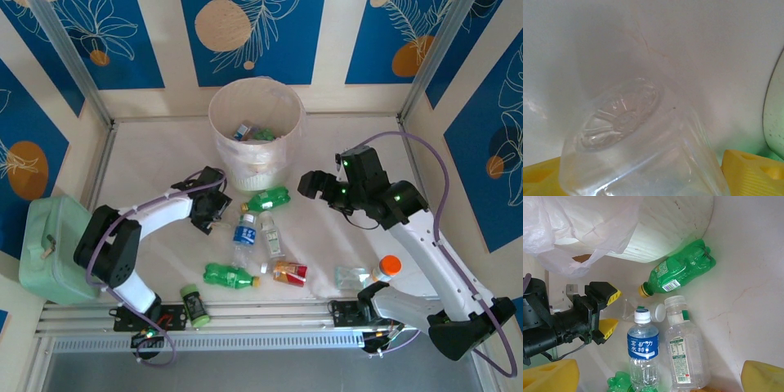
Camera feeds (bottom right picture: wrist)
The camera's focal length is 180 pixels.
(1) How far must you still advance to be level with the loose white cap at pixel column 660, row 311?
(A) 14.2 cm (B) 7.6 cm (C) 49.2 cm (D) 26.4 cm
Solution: D
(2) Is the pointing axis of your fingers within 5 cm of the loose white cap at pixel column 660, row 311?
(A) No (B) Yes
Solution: A
